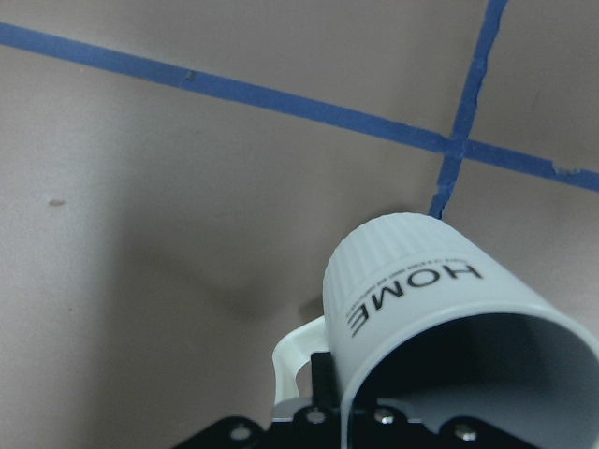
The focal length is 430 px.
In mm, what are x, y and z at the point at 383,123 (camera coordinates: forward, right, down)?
(219, 41, -52)

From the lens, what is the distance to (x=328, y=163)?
8.69 inches

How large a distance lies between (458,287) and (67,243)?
0.609 feet

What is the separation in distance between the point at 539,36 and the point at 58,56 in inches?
9.26

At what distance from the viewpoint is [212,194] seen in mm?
219

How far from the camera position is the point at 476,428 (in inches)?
4.11

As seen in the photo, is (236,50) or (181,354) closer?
(236,50)

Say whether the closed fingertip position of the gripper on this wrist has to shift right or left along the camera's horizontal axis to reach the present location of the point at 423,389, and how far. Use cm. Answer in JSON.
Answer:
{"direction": "right", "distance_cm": 4.1}

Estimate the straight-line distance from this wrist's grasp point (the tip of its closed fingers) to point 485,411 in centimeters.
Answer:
6.2

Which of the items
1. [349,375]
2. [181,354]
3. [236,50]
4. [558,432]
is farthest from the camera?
[181,354]

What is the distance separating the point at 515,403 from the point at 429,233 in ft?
0.238

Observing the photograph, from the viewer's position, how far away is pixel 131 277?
0.730 feet

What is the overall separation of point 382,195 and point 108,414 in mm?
188

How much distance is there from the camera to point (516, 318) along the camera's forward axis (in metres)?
0.177

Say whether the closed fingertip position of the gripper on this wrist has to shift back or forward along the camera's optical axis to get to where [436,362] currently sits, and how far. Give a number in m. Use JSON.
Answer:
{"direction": "forward", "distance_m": 0.040}

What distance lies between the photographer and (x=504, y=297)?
0.129m

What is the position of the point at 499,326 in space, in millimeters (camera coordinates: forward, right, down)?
(187, 85, 43)

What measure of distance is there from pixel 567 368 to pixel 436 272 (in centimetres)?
6.2

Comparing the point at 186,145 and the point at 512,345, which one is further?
the point at 186,145

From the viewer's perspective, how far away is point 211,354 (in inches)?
9.15

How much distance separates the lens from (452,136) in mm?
223

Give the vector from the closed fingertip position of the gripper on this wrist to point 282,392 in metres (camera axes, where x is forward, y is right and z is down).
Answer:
(0.027, -0.021, 0.014)

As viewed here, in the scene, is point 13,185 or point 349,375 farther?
point 13,185

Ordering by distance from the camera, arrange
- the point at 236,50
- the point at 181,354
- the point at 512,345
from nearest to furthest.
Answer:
the point at 512,345 < the point at 236,50 < the point at 181,354

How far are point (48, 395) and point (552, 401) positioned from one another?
0.781 feet

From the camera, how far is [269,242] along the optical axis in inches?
8.85

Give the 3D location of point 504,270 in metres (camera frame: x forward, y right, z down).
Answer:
(0.163, 0.076, 0.017)
